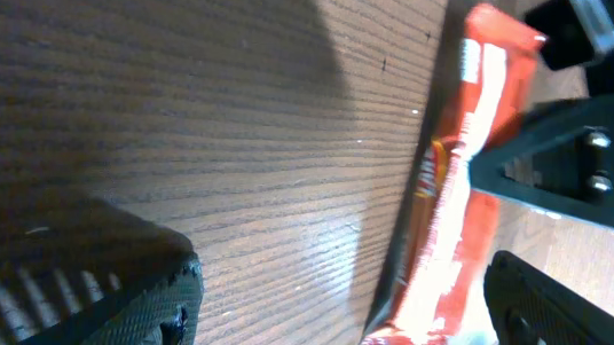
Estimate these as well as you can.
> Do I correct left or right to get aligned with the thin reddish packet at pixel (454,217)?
right
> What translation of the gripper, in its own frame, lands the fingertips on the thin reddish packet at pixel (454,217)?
0.058 m right, 0.043 m down and 0.077 m forward
